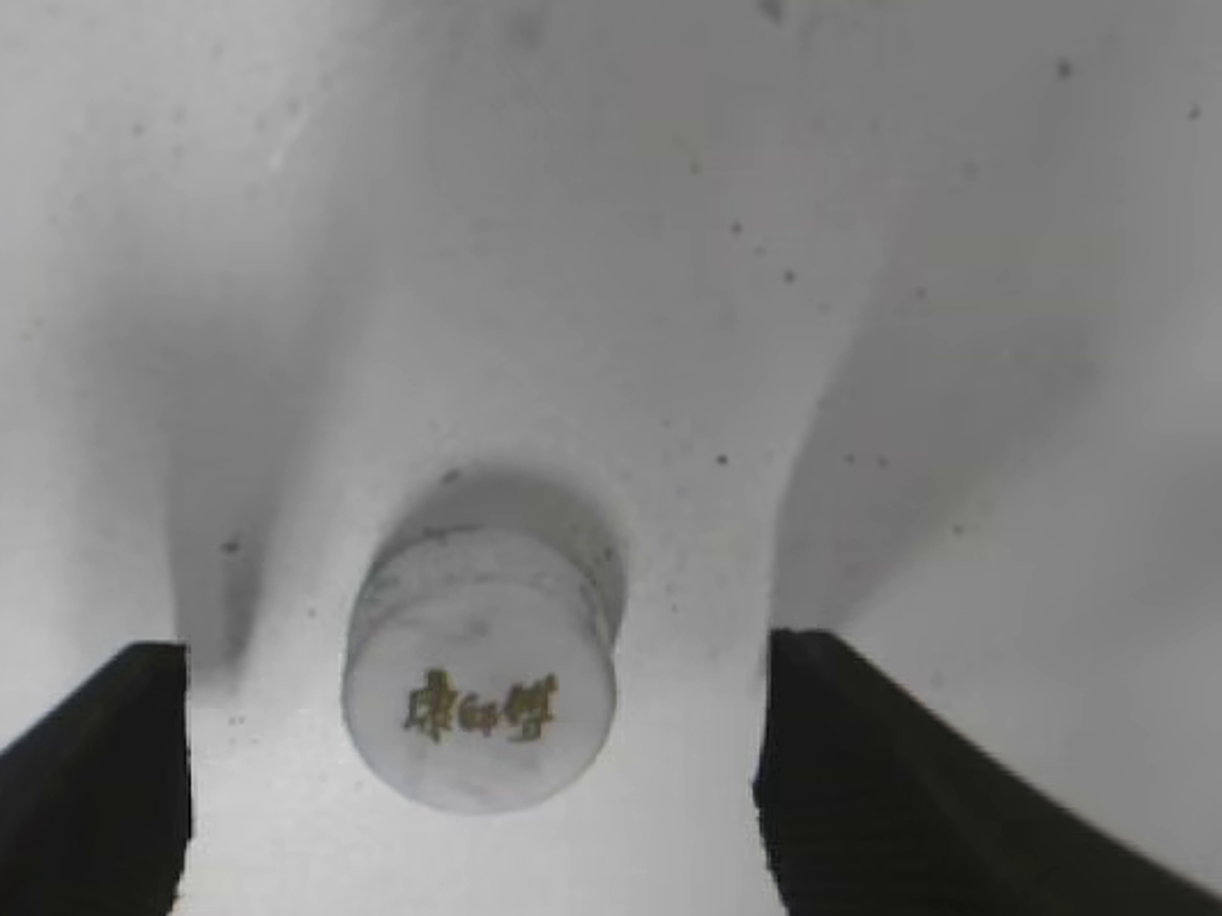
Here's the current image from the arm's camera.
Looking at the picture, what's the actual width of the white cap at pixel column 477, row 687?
Looks like 2.6 cm.
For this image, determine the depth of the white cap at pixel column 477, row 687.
11.0 cm, roughly.
